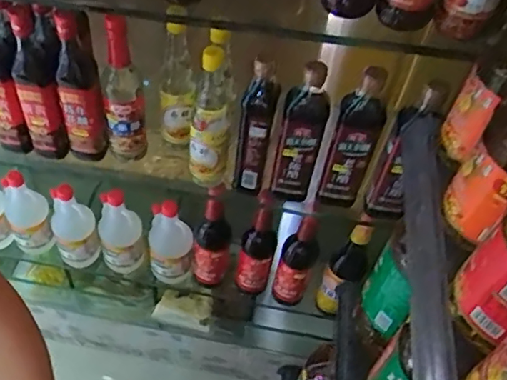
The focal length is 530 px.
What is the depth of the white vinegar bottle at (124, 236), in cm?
110.9
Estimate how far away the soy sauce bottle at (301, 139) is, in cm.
80.1
